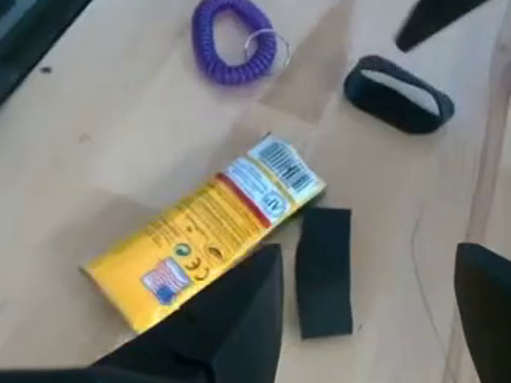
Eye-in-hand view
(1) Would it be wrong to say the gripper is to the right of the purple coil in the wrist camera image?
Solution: no
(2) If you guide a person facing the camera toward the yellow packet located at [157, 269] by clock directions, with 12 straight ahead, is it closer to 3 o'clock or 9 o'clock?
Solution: 3 o'clock
